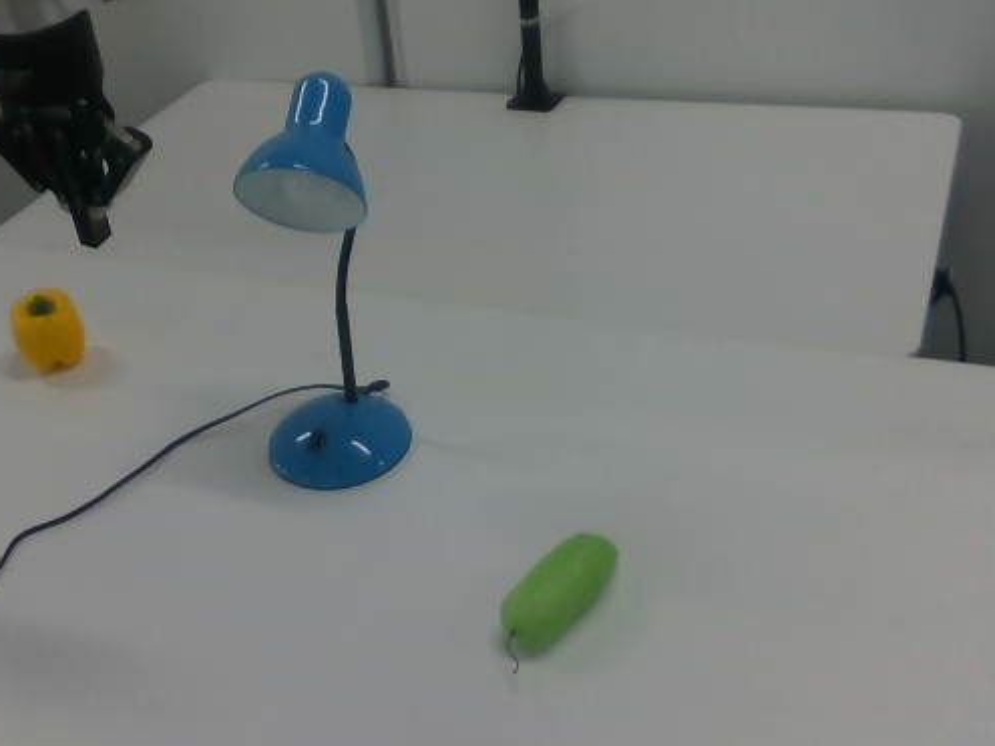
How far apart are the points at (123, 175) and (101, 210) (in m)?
0.059
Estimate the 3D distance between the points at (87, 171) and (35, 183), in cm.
4.8
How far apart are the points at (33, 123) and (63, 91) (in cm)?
5.2
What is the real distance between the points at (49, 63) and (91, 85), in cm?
3.5
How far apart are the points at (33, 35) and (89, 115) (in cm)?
6.0
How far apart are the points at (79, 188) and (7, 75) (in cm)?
10.2
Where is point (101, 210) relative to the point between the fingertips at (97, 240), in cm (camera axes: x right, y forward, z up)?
0.8, -2.1, 2.0
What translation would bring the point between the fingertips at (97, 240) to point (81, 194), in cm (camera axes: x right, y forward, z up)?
-0.1, -4.4, 2.8
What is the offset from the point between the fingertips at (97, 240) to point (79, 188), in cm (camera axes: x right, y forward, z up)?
-0.1, -4.7, 3.2
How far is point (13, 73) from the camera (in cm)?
76.6
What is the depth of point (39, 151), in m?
0.832
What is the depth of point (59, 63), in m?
0.767
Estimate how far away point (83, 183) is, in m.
0.841
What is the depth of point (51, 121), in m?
0.816
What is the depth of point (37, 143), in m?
0.825
